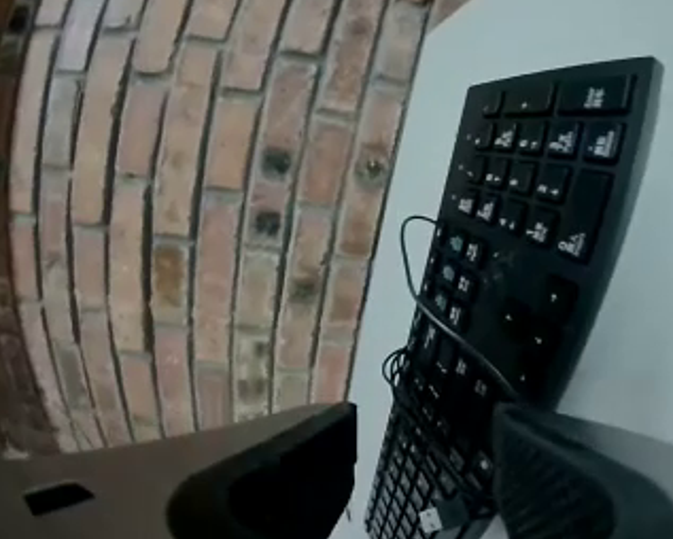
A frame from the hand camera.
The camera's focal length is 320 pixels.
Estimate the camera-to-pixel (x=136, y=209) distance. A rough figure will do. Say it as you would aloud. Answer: Forty-seven centimetres
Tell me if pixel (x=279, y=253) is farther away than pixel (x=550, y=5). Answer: Yes
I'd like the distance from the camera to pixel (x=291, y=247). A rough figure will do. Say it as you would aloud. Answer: Fifty-one centimetres
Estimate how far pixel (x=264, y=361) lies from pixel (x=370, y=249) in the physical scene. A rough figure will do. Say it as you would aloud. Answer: Twenty-seven centimetres
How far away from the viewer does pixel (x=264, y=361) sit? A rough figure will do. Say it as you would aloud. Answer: Fifty-seven centimetres
